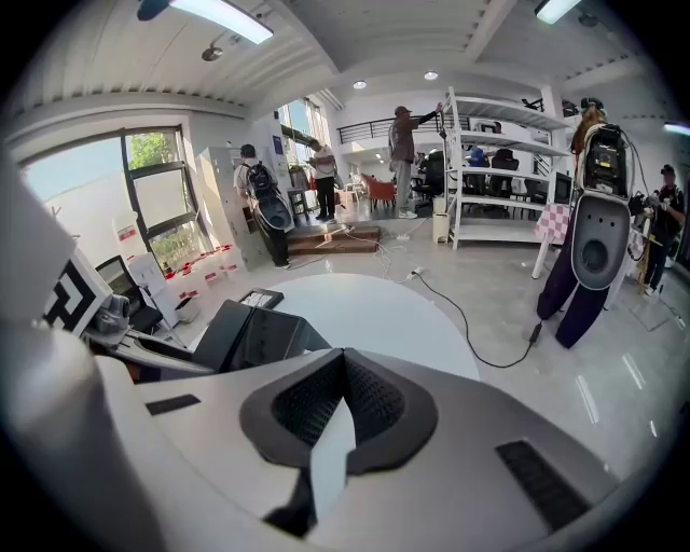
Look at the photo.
Pixel (409,253) sits 202 cm from the camera.
Along the camera's viewing axis, pixel (303,151) is 454 cm out.
In the real scene, pixel (260,272) and pixel (303,151) are separated by 464 cm, point to point.
From where the picture was taken, pixel (260,272) is about 218 cm away.
